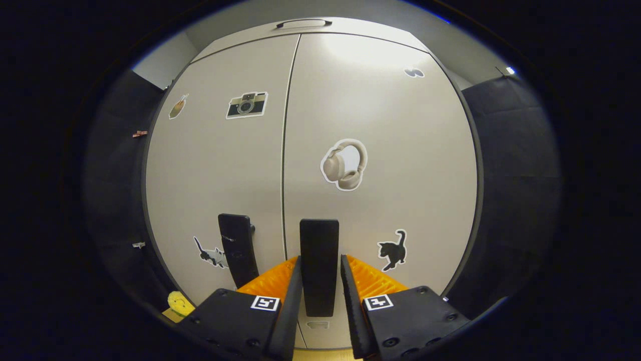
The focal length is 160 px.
What's the depth to pixel (454, 158)? Roughly is fine.
Answer: 0.16 m
Give me the depth of pixel (200, 102). Roughly is fine.
Answer: 0.15 m
For this image, determine the depth of the shoe cabinet at (210, 201). Roughly is fine.
Answer: 0.15 m
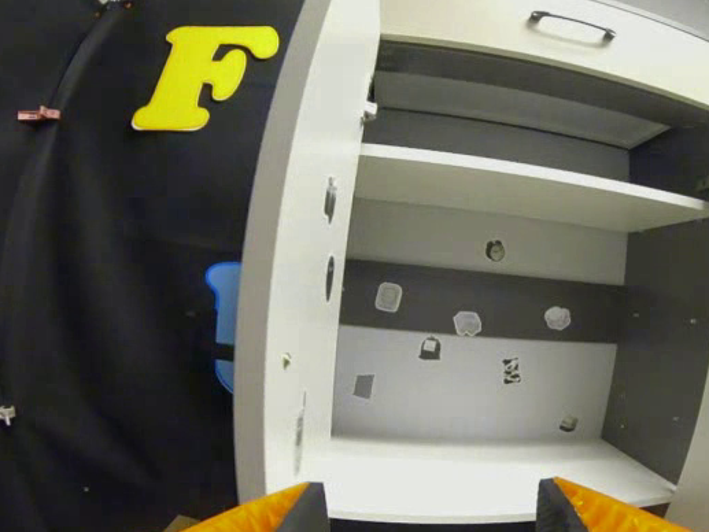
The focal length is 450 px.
What's the depth to the bottom board at (486, 473)? Roughly is fine.
Answer: 0.56 m
Give me the depth of pixel (453, 464). Roughly is fine.
Answer: 0.61 m
For this image, determine the depth of the dark handle at (573, 21). Roughly is fine.
Answer: 0.42 m
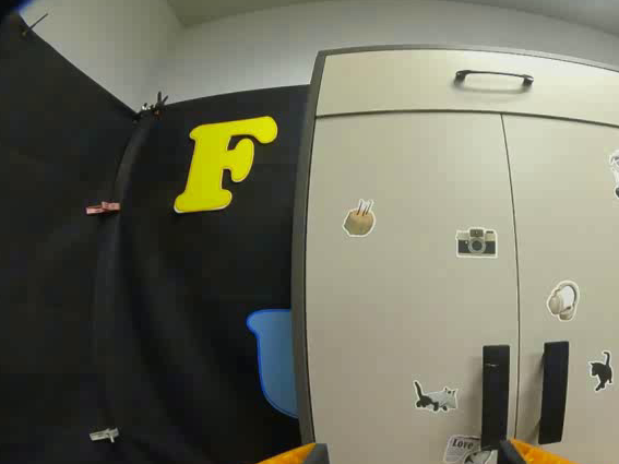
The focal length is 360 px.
What's the depth to the black handle at (497, 393)? Roughly is fine.
Answer: 0.29 m
Give me the depth of the beige double-door shoe cabinet at (412, 321). Roughly is fine.
Answer: 0.37 m
For this image, determine the depth of pixel (188, 127). Roughly is fine.
Answer: 1.03 m
